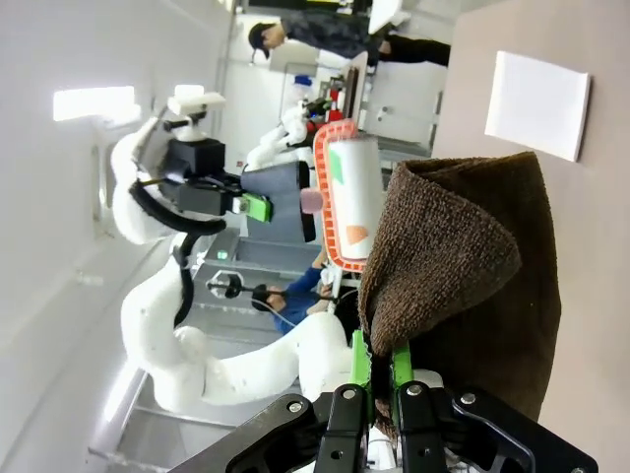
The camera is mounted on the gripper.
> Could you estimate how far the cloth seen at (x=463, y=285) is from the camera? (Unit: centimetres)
around 10.8 centimetres
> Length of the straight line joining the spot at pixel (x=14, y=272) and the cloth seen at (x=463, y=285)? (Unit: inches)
around 81.4 inches
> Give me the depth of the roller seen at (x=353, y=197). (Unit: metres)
around 0.284 metres
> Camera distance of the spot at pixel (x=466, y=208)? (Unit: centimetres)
around 10.3 centimetres
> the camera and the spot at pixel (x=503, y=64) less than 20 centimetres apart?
no
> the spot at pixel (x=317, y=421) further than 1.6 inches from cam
yes
